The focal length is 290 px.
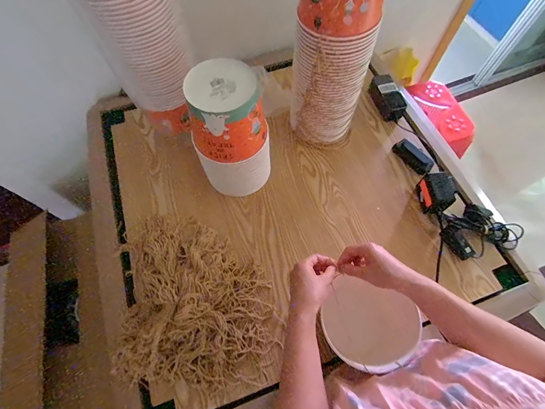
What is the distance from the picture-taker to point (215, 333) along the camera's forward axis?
55.0 cm

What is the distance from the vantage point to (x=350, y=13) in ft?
1.581

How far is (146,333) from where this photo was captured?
54.3 centimetres

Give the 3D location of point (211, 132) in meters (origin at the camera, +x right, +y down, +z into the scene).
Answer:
(-0.110, -0.130, 0.515)

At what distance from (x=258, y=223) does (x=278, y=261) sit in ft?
0.341

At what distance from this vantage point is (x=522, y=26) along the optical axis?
67.36 inches

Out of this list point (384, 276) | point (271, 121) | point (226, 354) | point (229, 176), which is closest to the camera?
point (384, 276)

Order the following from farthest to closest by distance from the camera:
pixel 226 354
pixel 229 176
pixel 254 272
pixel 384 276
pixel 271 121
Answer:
pixel 271 121 > pixel 229 176 > pixel 254 272 > pixel 226 354 > pixel 384 276

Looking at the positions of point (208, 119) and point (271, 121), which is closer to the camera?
point (208, 119)

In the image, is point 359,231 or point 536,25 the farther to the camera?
point 536,25

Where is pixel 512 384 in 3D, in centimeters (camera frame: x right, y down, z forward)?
(23.8, 17.8, 28.5)

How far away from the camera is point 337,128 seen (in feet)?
2.398

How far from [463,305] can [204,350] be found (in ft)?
1.453

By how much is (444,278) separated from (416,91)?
0.800m

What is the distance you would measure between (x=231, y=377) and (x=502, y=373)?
1.414 feet

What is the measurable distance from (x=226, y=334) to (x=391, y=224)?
0.443m

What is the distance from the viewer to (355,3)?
0.470 meters

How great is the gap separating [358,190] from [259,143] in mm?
291

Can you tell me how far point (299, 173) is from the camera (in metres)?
0.745

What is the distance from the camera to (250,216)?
699mm

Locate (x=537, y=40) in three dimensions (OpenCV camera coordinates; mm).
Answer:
(1608, -995, 1748)

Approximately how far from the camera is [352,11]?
47.9 cm

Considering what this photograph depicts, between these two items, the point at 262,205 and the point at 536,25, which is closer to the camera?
the point at 262,205
